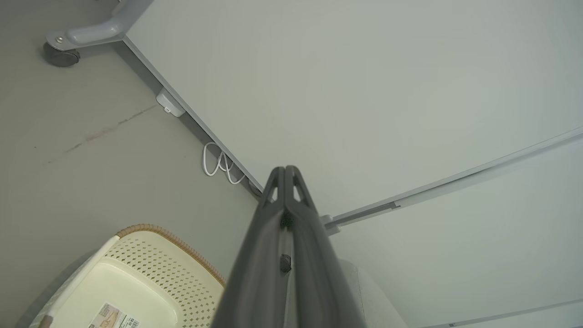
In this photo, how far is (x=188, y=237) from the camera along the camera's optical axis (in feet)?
1.975

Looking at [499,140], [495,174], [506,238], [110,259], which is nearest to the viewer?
[110,259]

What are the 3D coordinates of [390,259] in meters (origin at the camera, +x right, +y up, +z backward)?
(0.471, -0.493, -1.052)

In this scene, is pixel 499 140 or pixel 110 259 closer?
pixel 110 259

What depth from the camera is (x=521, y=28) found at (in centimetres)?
51.2

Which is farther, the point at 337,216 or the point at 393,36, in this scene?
the point at 337,216

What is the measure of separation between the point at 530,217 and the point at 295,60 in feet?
3.491

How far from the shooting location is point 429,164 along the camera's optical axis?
757 millimetres

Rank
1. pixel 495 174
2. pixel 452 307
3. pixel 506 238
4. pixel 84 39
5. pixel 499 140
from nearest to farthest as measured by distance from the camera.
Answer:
pixel 84 39
pixel 499 140
pixel 495 174
pixel 506 238
pixel 452 307

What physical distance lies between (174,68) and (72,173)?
379 millimetres

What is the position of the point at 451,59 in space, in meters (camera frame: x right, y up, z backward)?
(0.420, 0.257, -0.571)

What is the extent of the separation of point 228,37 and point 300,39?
0.634ft

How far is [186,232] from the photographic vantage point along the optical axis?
1.989 ft

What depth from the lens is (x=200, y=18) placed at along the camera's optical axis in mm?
571

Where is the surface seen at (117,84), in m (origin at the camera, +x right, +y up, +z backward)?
(-0.491, 0.204, -0.610)

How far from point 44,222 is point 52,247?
4.6cm

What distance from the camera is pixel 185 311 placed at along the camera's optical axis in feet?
1.554

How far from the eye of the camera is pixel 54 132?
0.437 meters

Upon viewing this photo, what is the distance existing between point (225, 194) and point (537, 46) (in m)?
0.999

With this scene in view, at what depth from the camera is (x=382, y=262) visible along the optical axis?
1.068 m

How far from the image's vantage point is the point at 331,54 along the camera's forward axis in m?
0.592

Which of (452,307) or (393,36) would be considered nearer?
(393,36)

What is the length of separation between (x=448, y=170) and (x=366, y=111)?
0.379 m
